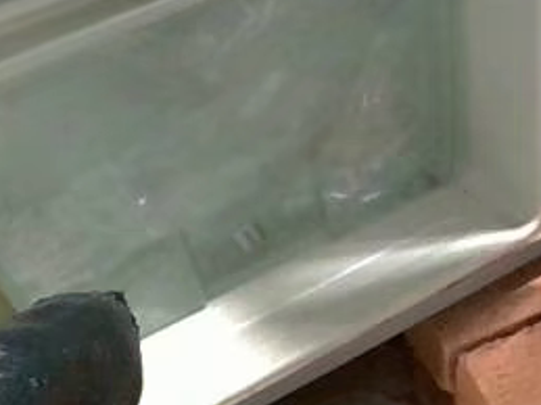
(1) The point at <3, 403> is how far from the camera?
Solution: The photo places the point at <3, 403> at a depth of 70 millimetres.
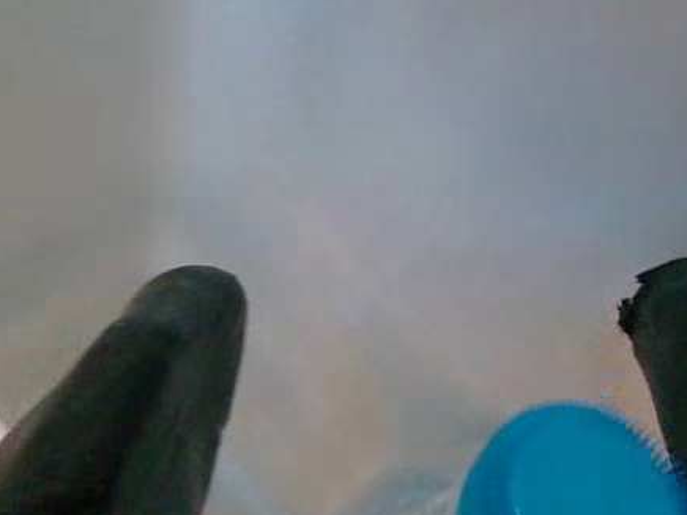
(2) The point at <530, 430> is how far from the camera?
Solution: The photo places the point at <530, 430> at a depth of 77 millimetres.
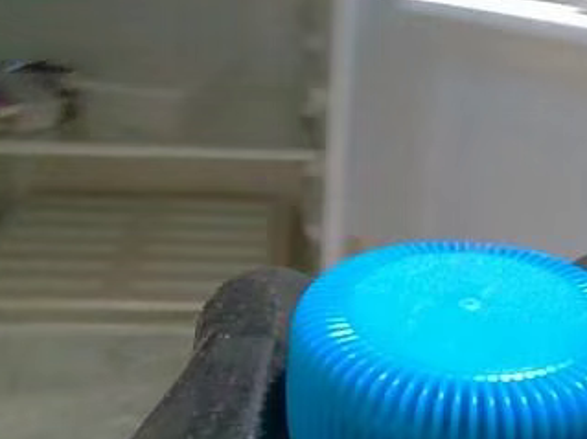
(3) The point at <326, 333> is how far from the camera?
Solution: The photo places the point at <326, 333> at a depth of 64 millimetres.
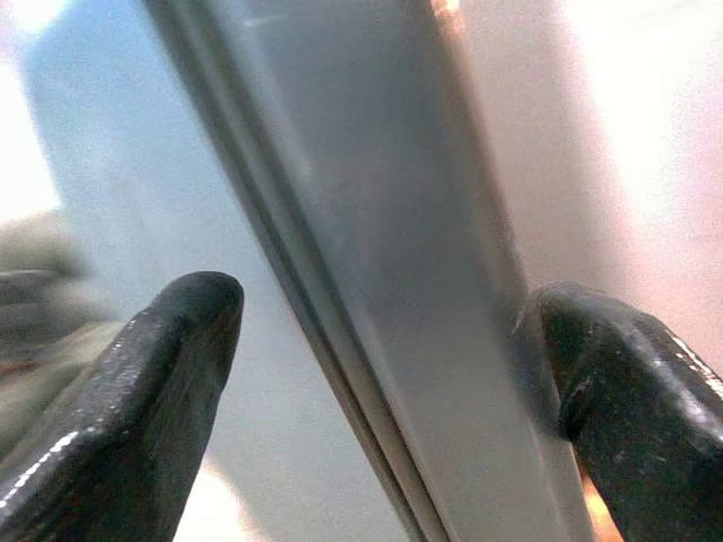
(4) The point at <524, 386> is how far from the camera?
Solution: The photo places the point at <524, 386> at a depth of 93 millimetres.
